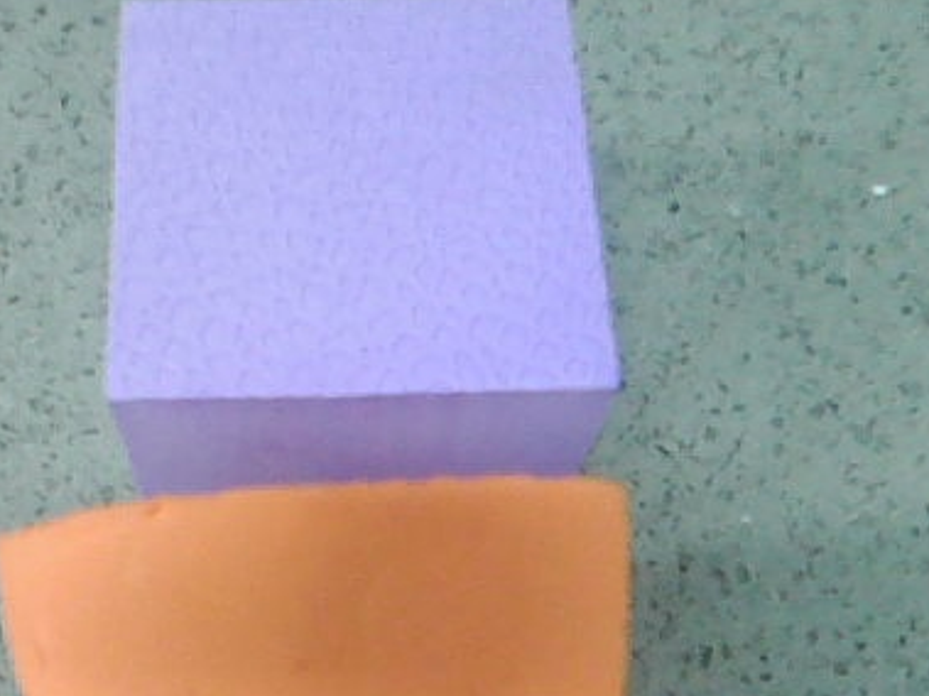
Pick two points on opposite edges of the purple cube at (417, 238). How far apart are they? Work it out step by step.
Actual size ≈ 5.9 cm
Edge pixels: (115, 247), (602, 234)
Size in the image = √((602 - 115)² + (247 - 234)²) = 487 px
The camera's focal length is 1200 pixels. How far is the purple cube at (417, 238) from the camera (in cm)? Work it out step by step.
Depth = focal length × actual size / size in the image = 1200 × 5.9 / 487 = 14.5 cm
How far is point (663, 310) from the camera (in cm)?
21.2
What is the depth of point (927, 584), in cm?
19.2
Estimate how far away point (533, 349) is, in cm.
14.0
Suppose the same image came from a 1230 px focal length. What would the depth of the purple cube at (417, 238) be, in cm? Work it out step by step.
Depth = focal length × actual size / size in the image = 1230 × 5.9 / 487 = 14.9 cm
